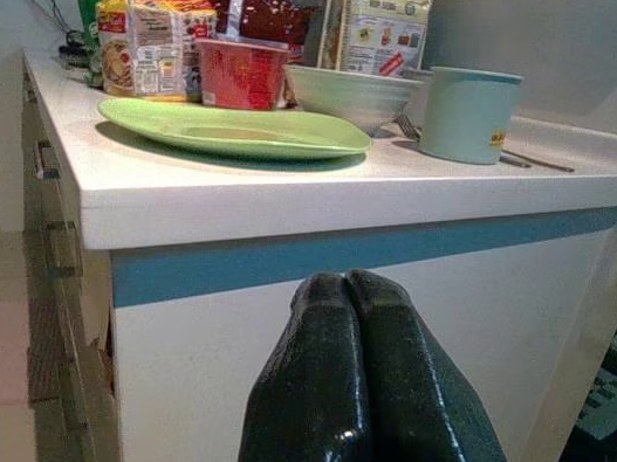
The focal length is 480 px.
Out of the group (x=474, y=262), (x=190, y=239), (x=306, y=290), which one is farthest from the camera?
(x=474, y=262)

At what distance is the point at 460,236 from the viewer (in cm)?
43.9

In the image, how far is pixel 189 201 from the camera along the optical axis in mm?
269

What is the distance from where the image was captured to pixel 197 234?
0.911ft

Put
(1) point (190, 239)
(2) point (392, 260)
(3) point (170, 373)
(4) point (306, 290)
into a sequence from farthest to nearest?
(2) point (392, 260) > (3) point (170, 373) > (1) point (190, 239) > (4) point (306, 290)

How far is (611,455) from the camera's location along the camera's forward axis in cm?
94.4

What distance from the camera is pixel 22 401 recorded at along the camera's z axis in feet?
3.834

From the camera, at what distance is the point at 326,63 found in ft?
2.505

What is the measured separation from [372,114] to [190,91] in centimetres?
30.9

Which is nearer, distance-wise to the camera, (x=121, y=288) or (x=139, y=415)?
(x=121, y=288)

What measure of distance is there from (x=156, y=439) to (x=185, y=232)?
0.179m

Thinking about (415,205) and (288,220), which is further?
(415,205)

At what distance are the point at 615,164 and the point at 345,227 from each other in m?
0.416

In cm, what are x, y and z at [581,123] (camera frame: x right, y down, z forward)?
(35.0, -13.8, 61.0)

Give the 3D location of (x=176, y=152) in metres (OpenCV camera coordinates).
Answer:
(-0.096, -0.056, 0.344)

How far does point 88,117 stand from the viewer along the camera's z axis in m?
0.461

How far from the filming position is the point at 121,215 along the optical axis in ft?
0.823

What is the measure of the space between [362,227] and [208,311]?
12.4cm

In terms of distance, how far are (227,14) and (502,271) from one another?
54.4 centimetres

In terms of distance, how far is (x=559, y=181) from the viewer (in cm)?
45.9

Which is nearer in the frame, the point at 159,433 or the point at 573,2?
the point at 159,433

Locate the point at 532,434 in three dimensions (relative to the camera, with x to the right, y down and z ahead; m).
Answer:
(0.346, 0.316, 0.716)

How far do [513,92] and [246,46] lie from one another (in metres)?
0.340
